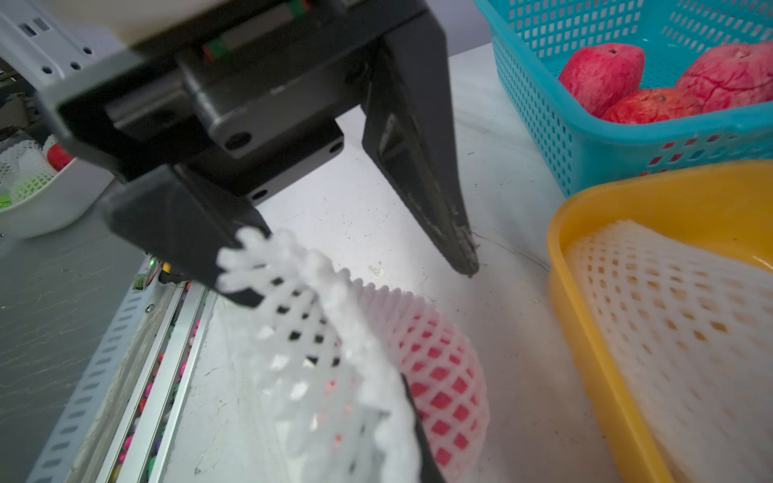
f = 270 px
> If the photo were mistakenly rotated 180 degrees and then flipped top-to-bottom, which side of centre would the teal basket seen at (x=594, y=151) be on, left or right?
Left.
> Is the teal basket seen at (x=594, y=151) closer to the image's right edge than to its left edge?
Yes.
